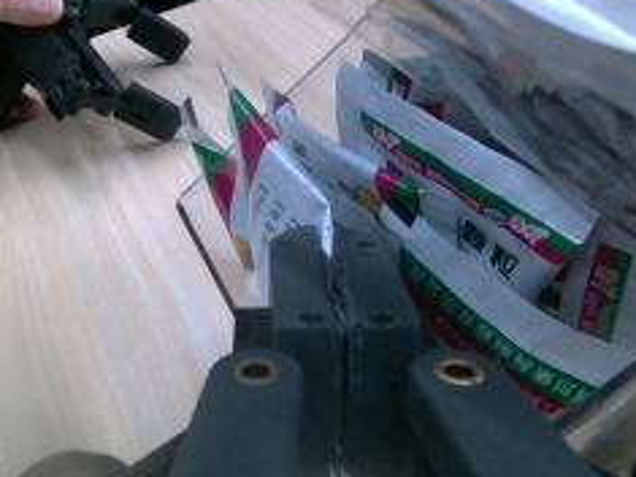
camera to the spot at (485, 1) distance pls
The scene depth at the spot at (485, 1) is 3.1 in.
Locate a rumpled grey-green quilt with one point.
There isn't a rumpled grey-green quilt in this view.
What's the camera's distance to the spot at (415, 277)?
In this image, the depth of the spot at (415, 277) is roughly 5.6 in.
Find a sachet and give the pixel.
(280, 207)
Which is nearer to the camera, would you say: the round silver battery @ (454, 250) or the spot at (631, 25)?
There isn't a round silver battery in this view.
